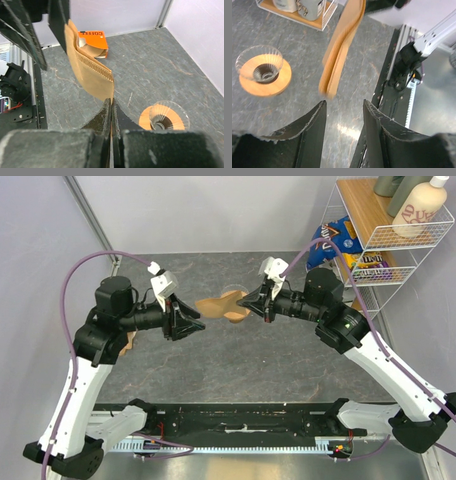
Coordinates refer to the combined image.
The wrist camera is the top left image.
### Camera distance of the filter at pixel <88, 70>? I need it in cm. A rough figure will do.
15 cm.

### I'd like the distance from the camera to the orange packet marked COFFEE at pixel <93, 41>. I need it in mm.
673 mm.

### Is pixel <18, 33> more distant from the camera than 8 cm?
Yes.

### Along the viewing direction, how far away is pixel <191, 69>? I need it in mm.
706 mm.

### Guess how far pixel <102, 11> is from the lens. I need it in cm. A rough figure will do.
73 cm.

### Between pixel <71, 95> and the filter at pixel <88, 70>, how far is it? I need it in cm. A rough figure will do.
46 cm.

